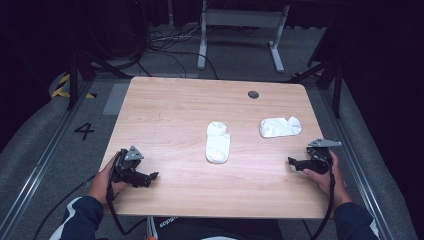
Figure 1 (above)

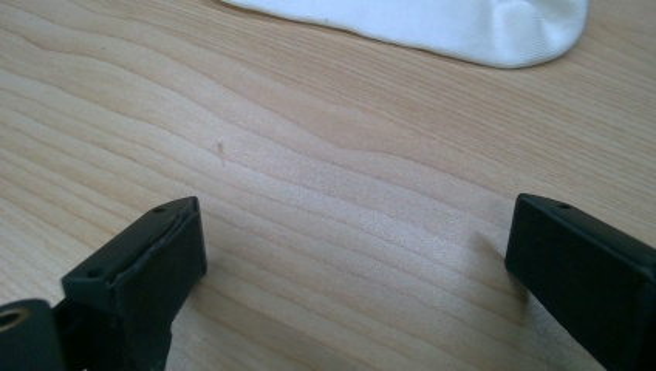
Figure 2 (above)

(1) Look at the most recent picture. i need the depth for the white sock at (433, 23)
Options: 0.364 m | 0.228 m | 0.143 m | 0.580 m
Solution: 0.143 m
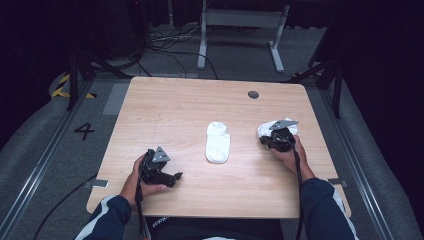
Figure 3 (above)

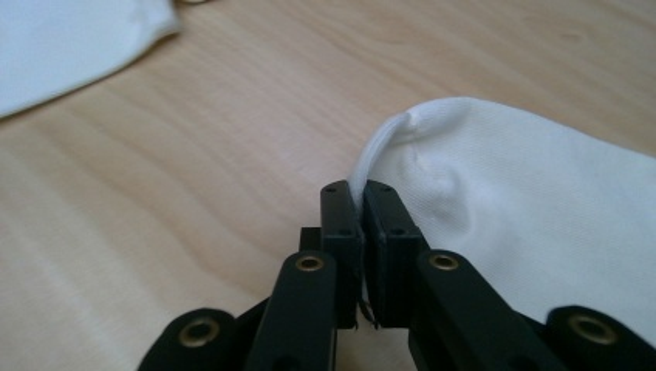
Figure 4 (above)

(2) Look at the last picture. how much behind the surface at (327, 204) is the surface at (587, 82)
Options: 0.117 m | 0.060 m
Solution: 0.060 m
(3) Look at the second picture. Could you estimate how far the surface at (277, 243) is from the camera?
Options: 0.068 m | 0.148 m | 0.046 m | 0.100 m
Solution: 0.100 m
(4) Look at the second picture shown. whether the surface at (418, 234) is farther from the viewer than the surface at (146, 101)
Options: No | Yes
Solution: No
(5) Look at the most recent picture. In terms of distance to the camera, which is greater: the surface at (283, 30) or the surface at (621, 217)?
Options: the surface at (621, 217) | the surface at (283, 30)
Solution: the surface at (283, 30)
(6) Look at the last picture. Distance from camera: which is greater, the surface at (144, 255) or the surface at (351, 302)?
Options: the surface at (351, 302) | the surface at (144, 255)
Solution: the surface at (144, 255)
